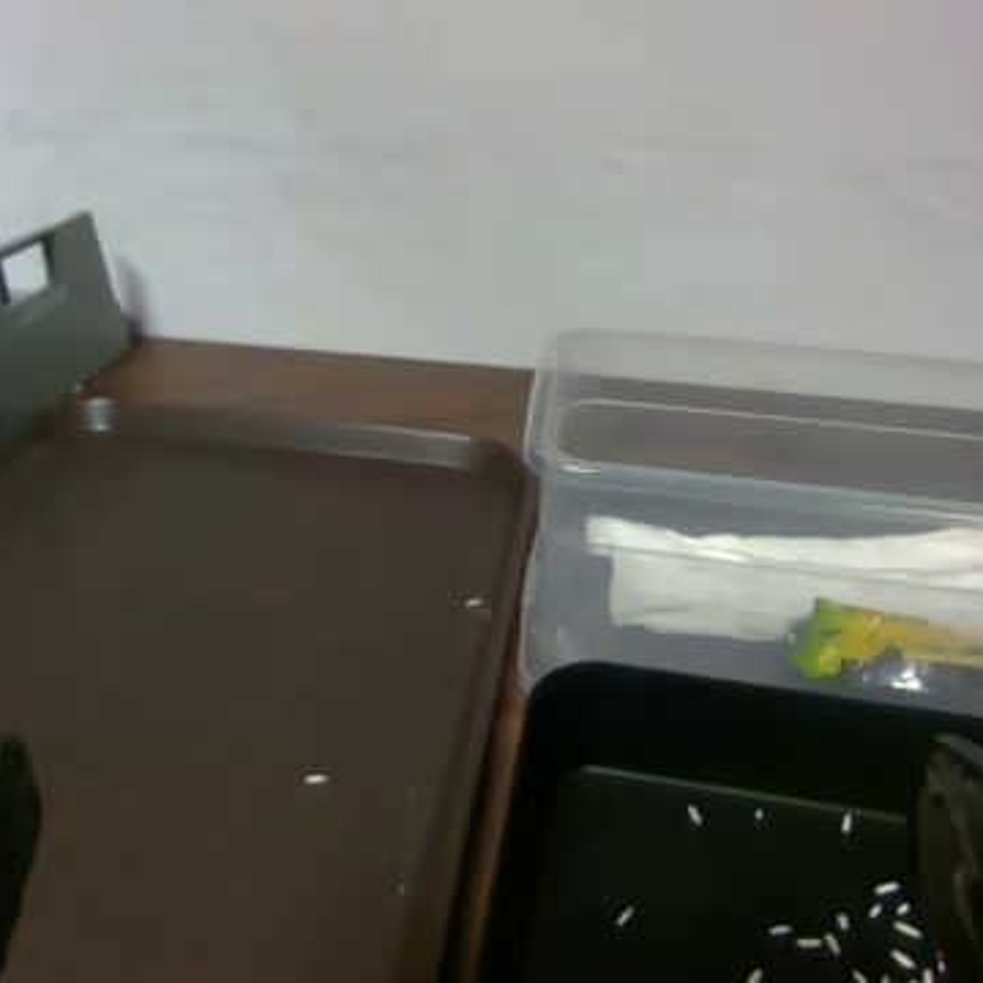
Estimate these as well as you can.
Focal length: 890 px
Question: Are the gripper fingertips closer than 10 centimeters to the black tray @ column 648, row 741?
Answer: no

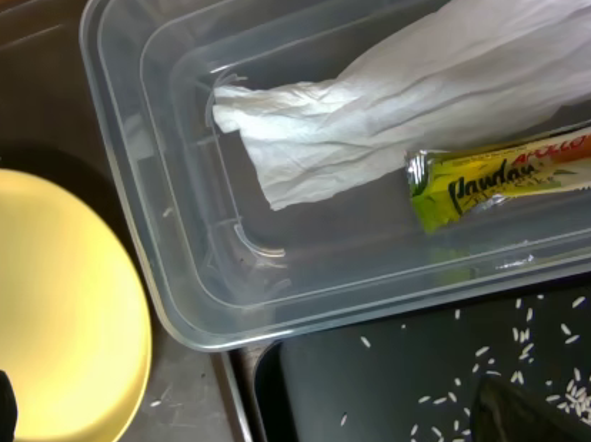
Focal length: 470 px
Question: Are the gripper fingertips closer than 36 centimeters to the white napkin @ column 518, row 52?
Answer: yes

